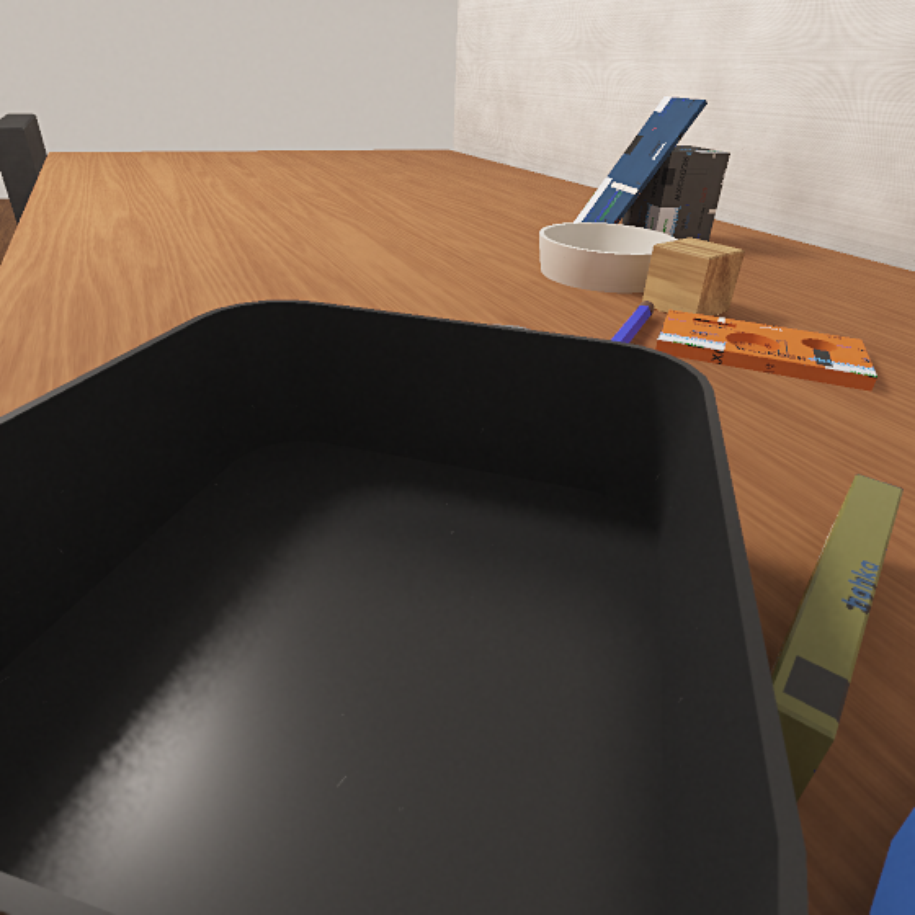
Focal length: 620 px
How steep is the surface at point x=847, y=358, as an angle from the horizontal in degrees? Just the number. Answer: 0
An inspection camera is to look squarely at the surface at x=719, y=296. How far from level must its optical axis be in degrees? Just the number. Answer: 0
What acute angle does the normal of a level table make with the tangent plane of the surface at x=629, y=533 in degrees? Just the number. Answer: 90
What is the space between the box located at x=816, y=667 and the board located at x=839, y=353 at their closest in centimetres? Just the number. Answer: 15.2
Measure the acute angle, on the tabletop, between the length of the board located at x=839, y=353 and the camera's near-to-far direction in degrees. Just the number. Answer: 69
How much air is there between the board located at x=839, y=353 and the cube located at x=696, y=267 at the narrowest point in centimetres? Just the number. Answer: 0.7
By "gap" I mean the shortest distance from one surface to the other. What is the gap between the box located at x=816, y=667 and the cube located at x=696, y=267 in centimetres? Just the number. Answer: 22.7
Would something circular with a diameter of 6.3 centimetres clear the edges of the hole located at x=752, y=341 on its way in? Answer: no
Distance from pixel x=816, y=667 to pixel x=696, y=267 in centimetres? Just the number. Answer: 32.1
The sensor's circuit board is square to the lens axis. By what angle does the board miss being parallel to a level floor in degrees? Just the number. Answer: 58
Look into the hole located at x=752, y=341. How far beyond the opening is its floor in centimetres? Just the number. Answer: 0.6
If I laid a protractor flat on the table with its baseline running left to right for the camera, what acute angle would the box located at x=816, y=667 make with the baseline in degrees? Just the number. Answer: 52
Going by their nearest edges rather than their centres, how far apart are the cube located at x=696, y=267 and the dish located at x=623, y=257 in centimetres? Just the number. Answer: 1.4
